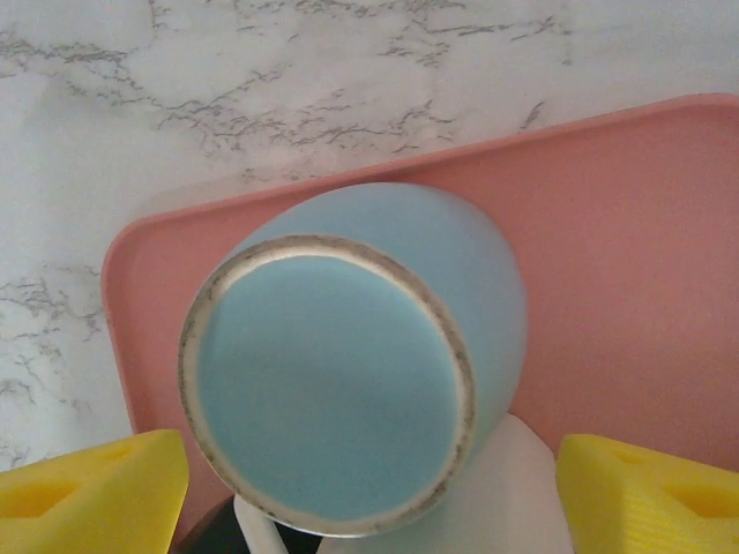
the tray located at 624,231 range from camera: 0.156 m
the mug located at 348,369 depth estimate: 0.080 m
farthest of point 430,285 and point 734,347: point 734,347
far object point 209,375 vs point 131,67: point 131,67
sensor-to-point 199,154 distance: 0.199 m
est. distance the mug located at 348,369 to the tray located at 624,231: 0.124 m
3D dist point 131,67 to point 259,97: 0.066 m
